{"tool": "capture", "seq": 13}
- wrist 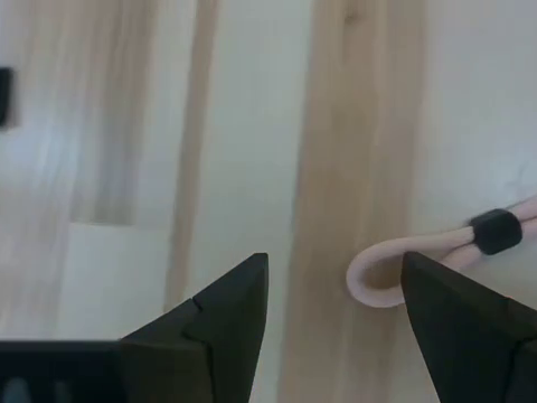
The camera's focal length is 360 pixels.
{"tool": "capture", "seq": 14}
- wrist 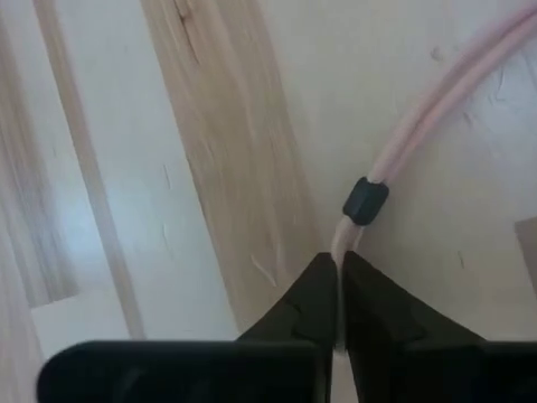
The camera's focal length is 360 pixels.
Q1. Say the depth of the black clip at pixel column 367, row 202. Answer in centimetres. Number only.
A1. 9.7

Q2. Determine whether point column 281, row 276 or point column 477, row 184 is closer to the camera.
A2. point column 477, row 184

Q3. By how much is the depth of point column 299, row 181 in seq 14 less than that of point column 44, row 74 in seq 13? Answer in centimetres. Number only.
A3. 4.2

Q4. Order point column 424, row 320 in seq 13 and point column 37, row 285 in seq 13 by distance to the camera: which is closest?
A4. point column 424, row 320 in seq 13

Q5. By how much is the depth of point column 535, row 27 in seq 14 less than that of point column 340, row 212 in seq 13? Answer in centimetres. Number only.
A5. 3.2

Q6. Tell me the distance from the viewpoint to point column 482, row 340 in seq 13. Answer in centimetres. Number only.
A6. 6.3

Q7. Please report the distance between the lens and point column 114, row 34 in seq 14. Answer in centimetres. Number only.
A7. 12.8

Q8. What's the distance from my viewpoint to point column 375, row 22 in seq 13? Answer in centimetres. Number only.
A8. 11.6

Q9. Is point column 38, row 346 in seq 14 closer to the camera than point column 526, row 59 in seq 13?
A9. no

